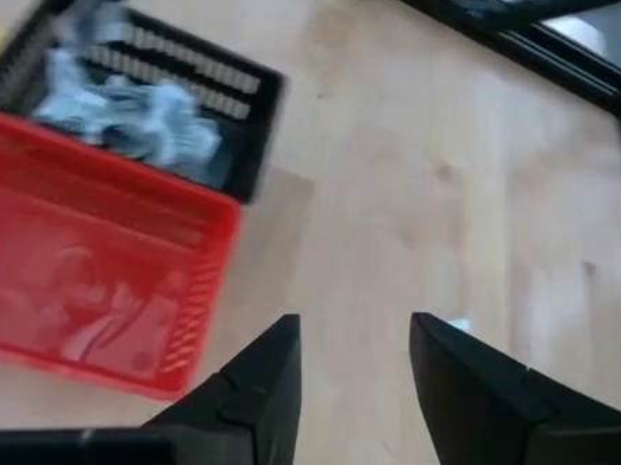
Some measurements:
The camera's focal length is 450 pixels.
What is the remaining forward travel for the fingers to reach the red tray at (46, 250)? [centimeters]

About 14.4 cm, forward only.

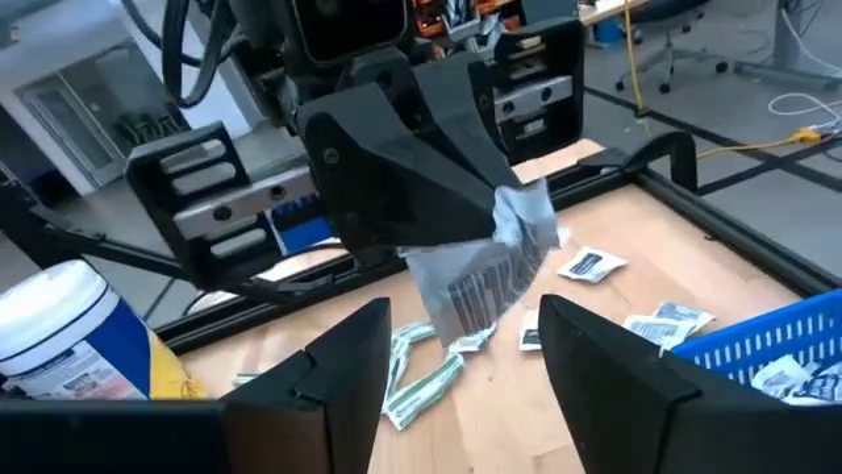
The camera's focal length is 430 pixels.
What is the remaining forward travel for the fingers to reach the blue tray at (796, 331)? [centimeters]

About 14.7 cm, forward only.

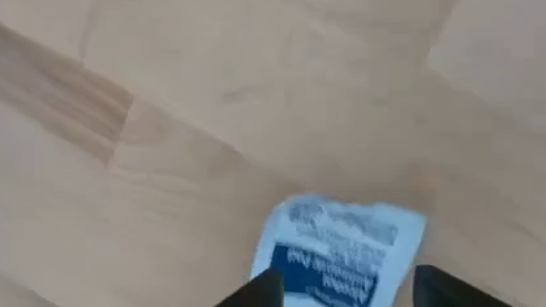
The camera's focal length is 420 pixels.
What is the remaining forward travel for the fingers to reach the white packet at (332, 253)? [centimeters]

About 1.7 cm, forward only.

